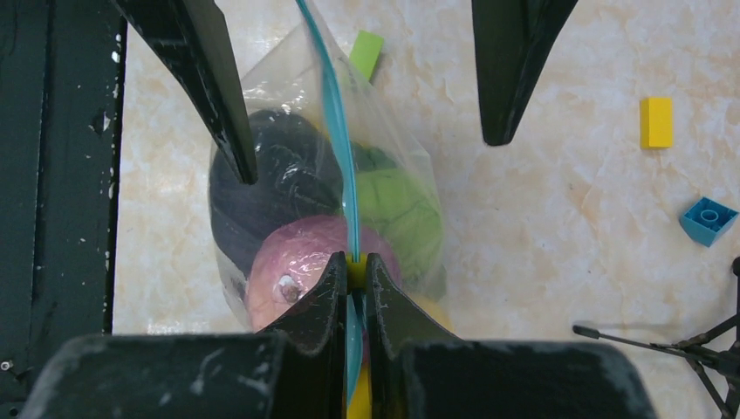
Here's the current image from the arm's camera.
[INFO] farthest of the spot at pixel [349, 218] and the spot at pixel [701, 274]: the spot at pixel [701, 274]
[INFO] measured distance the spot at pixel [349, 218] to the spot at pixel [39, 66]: 37.5 centimetres
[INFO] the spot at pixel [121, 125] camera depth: 35.0 centimetres
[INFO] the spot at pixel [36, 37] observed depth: 34.0 centimetres
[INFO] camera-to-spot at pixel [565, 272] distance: 37.5 centimetres
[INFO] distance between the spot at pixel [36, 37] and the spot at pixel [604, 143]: 55.2 centimetres
